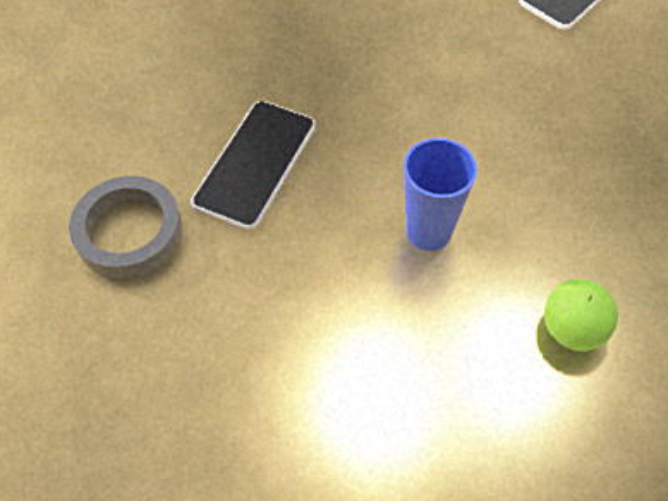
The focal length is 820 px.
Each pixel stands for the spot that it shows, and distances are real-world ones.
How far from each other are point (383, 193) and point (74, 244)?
0.312 metres

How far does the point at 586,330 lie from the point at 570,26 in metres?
0.435

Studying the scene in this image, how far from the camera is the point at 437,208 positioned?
2.439 ft

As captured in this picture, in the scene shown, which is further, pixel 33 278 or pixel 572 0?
pixel 572 0

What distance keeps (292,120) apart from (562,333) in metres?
0.372

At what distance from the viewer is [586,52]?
3.162 feet

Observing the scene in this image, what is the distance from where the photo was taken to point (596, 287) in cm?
74.1

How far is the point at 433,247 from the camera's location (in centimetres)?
82.1

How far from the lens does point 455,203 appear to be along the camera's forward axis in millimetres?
741

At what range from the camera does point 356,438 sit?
0.734 meters

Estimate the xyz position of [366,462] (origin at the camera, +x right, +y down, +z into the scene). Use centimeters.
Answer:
(2.9, 18.3, 72.4)

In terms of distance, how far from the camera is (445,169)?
786 mm

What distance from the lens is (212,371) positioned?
0.766m

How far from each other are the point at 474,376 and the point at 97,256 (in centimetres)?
37.6

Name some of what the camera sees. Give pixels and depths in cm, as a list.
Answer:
- cup (437,175): 79.8 cm
- phone (253,165): 87.2 cm

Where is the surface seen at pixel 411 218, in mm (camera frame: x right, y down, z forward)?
(75, -31, 788)
